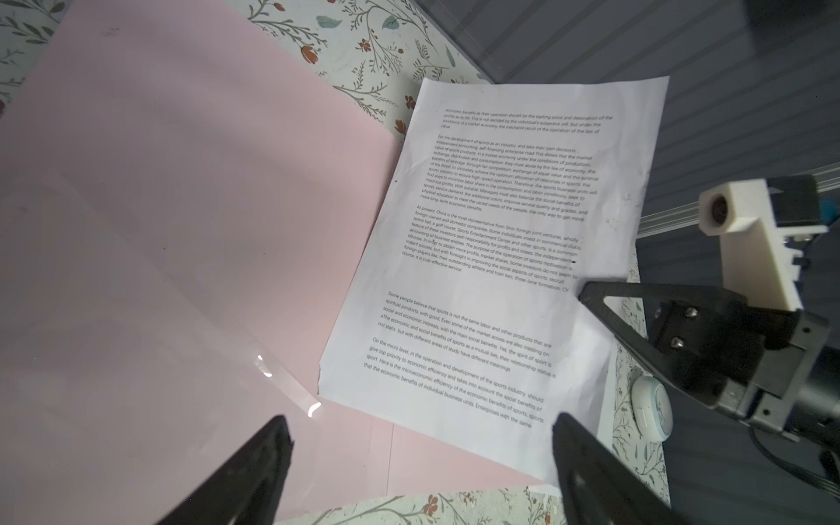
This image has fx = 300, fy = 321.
### If you ran np.flipud on the photo, which side would the pink folder appear on, right or left?
left

### Would a gripper nudging the pink folder straight to the image's vertical midline push it left or right?
right

